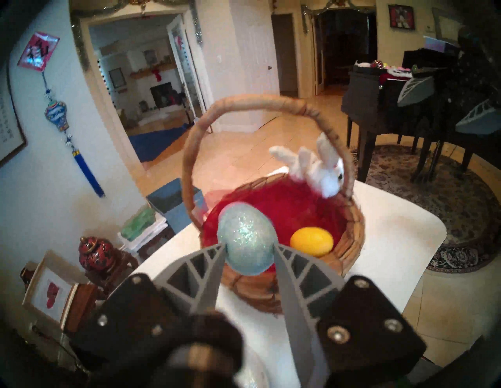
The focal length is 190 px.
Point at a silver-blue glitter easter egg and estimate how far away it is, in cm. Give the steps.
Pixel: (247, 233)
Endpoints: (233, 203), (261, 272)
Apparent span = sqrt((261 - 233)^2 + (272 - 203)^2) = 74 px
Real span: about 5.5 cm
Depth = focal length * real span / apparent span = 190 * 5.5 / 74 = 14.1 cm
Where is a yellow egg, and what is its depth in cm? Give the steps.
Pixel: (314, 241)
Endpoints: (293, 233), (332, 248)
Apparent span = sqrt((332 - 293)^2 + (248 - 233)^2) = 42 px
Real span: about 4.7 cm
Depth = focal length * real span / apparent span = 190 * 4.7 / 42 = 21.3 cm
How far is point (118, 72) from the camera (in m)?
3.977
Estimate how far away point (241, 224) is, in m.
0.133
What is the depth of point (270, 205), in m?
0.315
